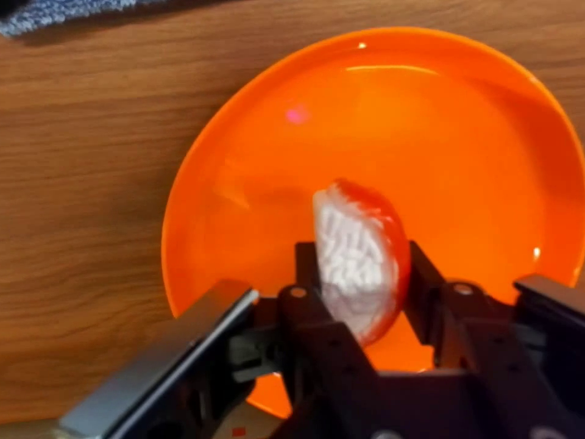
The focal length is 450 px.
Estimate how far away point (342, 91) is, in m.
0.188
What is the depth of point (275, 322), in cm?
12.3
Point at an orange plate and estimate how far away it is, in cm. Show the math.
Location: (398, 108)
Edges: (177, 175), (584, 159)
Apparent span = sqrt((584 - 177)^2 + (175 - 159)^2) = 407 px
Actual span: about 16.6 cm
Depth = focal length * actual span / apparent span = 450 * 16.6 / 407 = 18.4 cm
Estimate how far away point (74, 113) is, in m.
0.185
